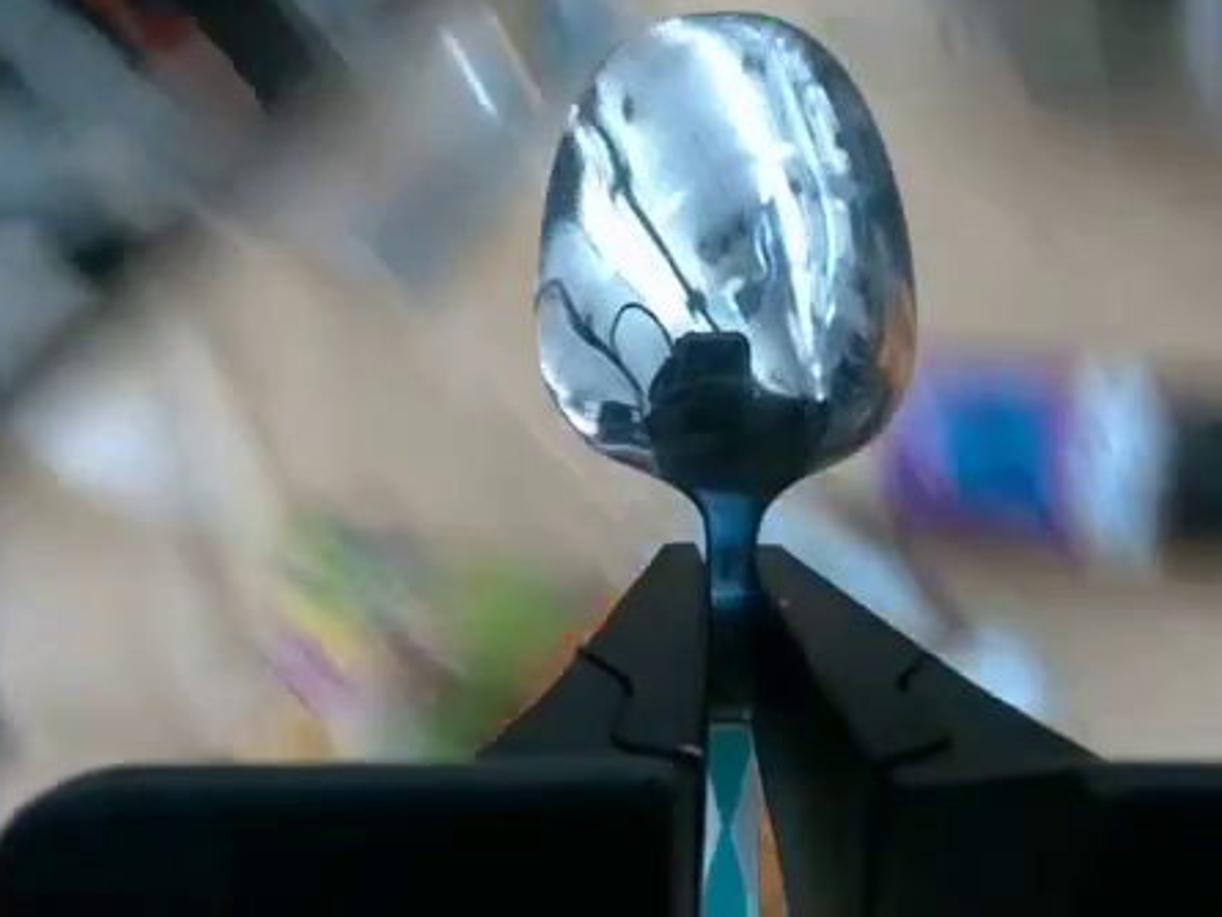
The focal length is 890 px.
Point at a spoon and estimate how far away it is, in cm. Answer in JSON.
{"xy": [723, 273], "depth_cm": 8.8}
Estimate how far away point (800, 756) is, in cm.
7.6
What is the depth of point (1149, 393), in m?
0.216
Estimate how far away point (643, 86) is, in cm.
9.4
